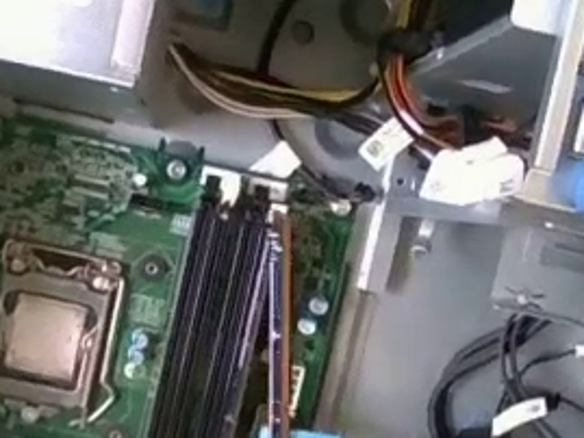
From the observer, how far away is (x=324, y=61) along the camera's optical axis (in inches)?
15.03

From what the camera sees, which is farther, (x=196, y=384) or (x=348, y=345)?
(x=348, y=345)

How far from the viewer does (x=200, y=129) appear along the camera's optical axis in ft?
1.231

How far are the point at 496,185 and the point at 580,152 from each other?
0.105 feet

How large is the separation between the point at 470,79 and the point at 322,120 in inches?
3.41

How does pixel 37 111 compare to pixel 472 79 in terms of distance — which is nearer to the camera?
pixel 472 79

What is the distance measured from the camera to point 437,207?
0.298 m

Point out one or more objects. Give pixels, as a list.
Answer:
- thin dark strip (281, 356)

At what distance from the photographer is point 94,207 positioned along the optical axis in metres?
0.361

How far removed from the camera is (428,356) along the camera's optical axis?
1.310 ft

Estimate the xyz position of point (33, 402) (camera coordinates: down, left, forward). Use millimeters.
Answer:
(79, 111, 357)

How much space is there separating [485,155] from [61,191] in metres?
0.183

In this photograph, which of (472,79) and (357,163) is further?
(357,163)

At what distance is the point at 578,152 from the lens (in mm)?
233

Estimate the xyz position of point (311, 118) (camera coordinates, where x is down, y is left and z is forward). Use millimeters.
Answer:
(-44, -8, 381)

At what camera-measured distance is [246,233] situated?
0.362 m

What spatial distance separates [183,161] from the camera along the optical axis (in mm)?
366

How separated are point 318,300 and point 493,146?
0.128m
